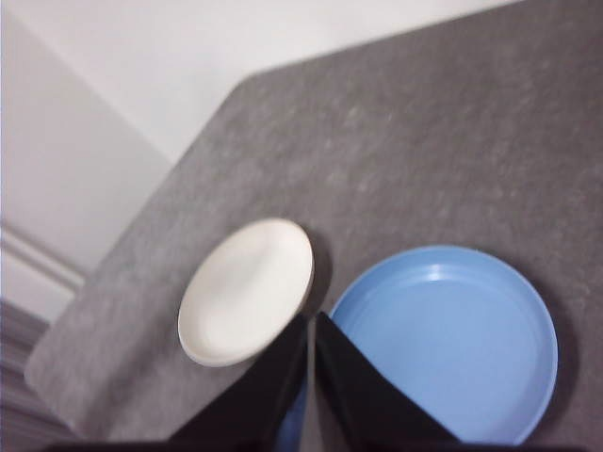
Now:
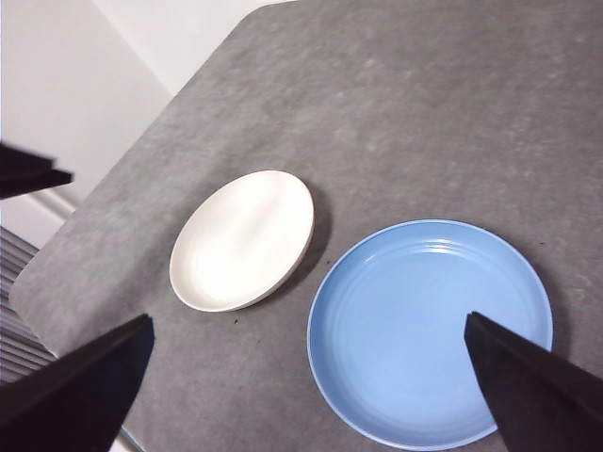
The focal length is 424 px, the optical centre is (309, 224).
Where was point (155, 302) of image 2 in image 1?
[167, 362]
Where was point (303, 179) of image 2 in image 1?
[302, 225]
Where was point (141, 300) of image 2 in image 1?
[153, 362]
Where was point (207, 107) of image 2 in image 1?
[206, 170]
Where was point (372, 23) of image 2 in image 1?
[352, 76]
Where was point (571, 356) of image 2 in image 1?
[581, 367]
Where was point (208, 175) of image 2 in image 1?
[211, 233]
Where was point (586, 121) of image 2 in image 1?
[562, 139]
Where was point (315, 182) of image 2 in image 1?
[312, 226]
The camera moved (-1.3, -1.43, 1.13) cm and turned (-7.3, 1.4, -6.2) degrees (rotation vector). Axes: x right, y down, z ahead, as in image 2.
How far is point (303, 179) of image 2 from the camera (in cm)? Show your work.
In image 1: (302, 225)
Lens distortion: small
Without the rotation = (302, 225) rotated by (7.3, -1.4, 6.2) degrees = (294, 169)
Disparity in y = 169 - 179 = -10 px
Pixels from centre = 169 - 224 = -55 px
Depth = (focal length * move down - pixels from centre * move ahead) / disparity = (424 * (-1.43) - (-55) * 1.13) / (-10) = (-606.32 - (-62.15)) / (-10) = -544.17 / (-10) = 54.4 cm
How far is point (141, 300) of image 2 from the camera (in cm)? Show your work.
In image 1: (153, 362)
Lens distortion: small
Without the rotation = (153, 362) rotated by (7.3, -1.4, 6.2) degrees = (135, 288)
Disparity in y = 288 - 300 = -12 px
Pixels from centre = 288 - 224 = 64 px
Depth = (focal length * move down - pixels from centre * move ahead) / disparity = (424 * (-1.43) - 64 * 1.13) / (-12) = (-606.32 - 72.32) / (-12) = -678.64 / (-12) = 56.6 cm
